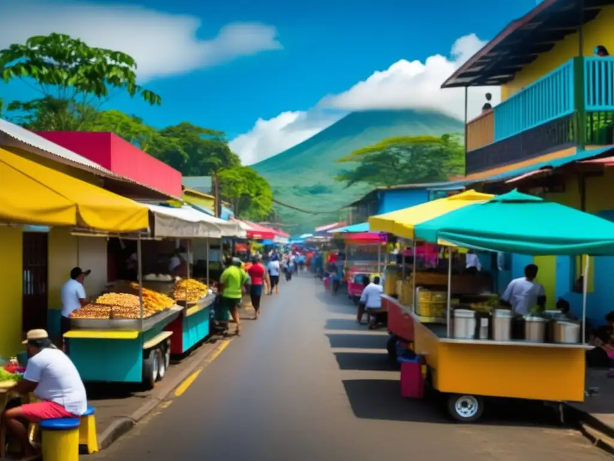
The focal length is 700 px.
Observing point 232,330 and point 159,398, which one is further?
point 232,330

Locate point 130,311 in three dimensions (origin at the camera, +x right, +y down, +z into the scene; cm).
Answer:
(-254, 117, 1013)

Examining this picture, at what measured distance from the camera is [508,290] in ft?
37.3

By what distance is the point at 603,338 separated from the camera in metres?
12.3

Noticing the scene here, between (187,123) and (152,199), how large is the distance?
55263 millimetres

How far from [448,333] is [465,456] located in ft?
6.20

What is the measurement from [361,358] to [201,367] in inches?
125

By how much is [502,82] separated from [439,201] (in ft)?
37.8

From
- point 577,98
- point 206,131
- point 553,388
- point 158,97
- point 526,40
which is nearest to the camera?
point 553,388

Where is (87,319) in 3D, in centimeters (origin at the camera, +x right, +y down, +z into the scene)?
(-307, 124, 988)

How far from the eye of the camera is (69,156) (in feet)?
44.0

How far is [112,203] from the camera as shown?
8.12 metres

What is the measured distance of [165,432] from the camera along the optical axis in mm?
8148

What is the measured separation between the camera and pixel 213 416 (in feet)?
29.3

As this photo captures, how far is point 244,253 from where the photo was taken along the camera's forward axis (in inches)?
1657

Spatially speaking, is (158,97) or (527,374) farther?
(158,97)

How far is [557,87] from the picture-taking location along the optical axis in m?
15.0

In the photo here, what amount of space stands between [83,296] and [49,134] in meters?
10.1

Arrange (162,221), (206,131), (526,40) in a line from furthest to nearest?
1. (206,131)
2. (526,40)
3. (162,221)

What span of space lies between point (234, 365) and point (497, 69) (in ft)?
41.3

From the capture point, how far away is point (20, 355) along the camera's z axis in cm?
990

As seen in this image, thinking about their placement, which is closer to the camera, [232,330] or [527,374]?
[527,374]

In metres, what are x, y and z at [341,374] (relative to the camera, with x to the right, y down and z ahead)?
(0.59, 2.47, 12.06)
